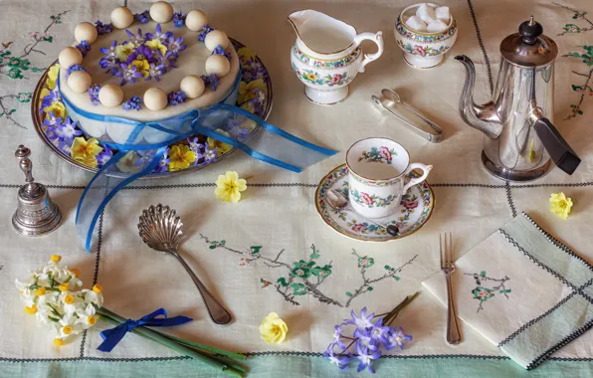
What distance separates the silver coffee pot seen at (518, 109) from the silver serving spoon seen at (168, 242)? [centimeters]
They're about 41.8 cm apart.
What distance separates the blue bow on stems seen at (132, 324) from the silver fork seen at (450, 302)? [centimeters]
They're about 33.2 cm apart.
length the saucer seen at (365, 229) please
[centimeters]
Around 12.9 cm, longest side.
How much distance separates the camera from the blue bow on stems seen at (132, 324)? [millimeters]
About 1218 mm.
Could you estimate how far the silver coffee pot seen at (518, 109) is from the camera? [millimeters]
It's roughly 1321 mm from the lens.
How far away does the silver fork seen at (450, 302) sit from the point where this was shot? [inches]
I'd say 48.8 in.
